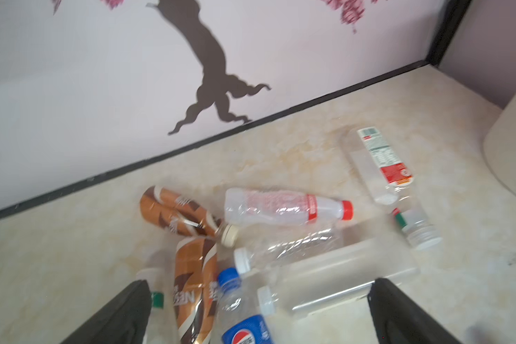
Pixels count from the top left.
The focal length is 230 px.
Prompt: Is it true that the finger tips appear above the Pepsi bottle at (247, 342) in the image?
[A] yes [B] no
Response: A

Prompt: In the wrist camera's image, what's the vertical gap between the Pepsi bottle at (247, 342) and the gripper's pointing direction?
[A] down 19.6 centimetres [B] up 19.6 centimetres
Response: A

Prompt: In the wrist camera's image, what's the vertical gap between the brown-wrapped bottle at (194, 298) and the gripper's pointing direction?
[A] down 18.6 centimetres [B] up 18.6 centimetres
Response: A

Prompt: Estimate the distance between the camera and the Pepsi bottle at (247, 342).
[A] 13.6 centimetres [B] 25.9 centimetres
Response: B

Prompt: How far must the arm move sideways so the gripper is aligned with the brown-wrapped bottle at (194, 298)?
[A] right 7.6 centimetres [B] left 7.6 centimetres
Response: B

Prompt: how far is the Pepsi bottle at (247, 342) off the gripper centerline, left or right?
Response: Left 1.0 centimetres.

